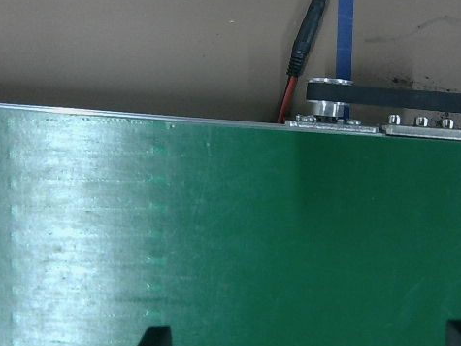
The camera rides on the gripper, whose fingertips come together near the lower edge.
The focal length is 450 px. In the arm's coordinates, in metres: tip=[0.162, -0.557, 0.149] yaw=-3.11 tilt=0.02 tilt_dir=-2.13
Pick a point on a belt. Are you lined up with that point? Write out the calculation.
Belt: at (249, 253)
Spot straight below the gripper: (293, 263)
Offset right in the picture: about -0.024 m
Offset up in the picture: about 0.006 m
Picture right, in the arm's axes = (cos(yaw), sin(yaw)) = (cos(-3.11), sin(-3.11)) = (-1.000, -0.032)
Picture up, in the arm's axes = (-sin(yaw), cos(yaw)) = (0.032, -1.000)
Move = offset right * picture right + offset up * picture up = -0.024 * (-1.000, -0.032) + 0.006 * (0.032, -1.000) = (0.024, -0.005) m
Goal = tip + move = (0.162, -0.557) + (0.024, -0.005) = (0.186, -0.562) m
Length of the move = sqrt(0.024^2 + (-0.005)^2) = 0.025 m
Lined up (within 0.02 m)? 0.025 >= 0.02, so no
